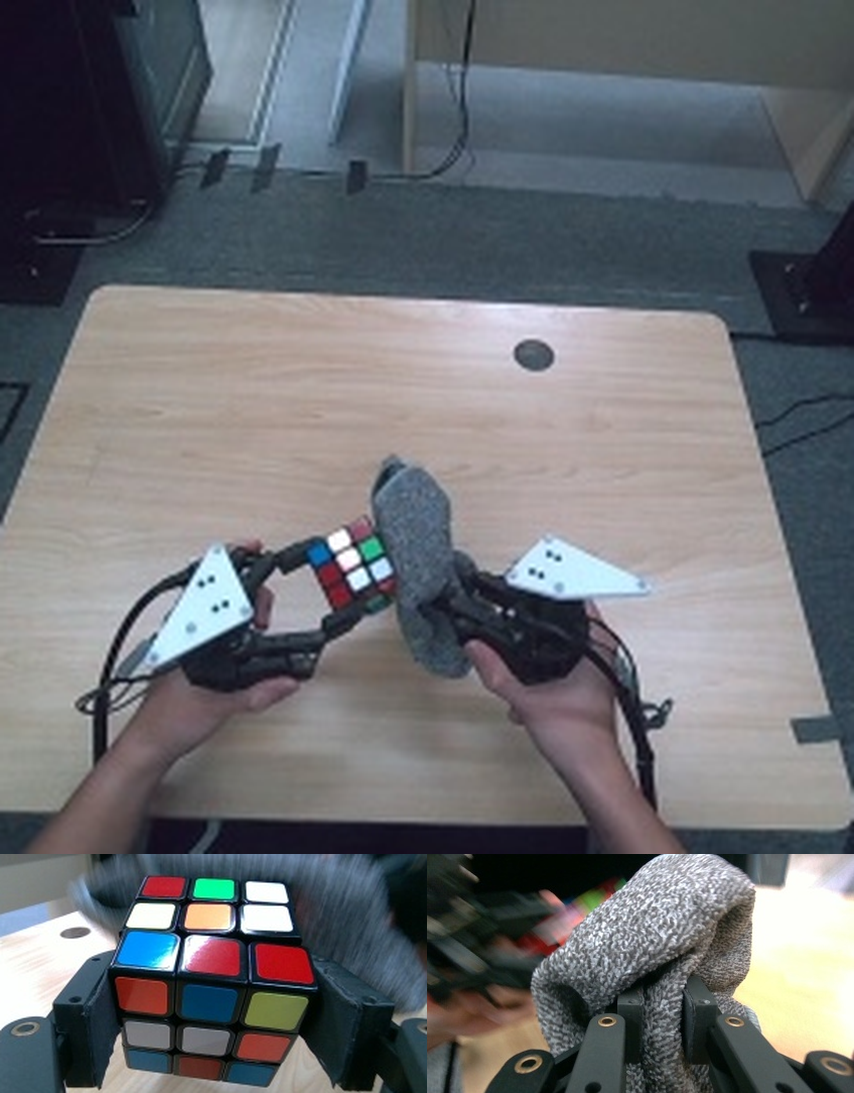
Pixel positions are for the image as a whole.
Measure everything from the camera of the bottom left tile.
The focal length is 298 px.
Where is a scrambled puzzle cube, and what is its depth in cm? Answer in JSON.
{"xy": [212, 981], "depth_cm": 8.4}
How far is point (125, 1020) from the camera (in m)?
0.099
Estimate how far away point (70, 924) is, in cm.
51.9
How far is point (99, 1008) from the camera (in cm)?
8.1
